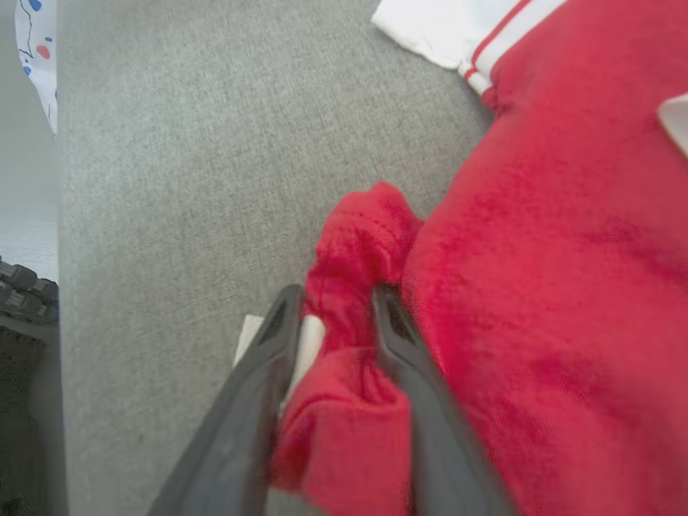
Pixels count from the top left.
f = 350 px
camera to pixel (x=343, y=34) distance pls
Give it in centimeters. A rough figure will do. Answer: 16
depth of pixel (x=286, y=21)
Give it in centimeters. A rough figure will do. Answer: 17
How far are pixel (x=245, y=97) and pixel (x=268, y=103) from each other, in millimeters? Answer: 12
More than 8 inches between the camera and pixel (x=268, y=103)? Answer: Nope.
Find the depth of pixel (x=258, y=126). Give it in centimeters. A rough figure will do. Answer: 15
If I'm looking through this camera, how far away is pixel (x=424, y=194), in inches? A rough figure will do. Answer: 5
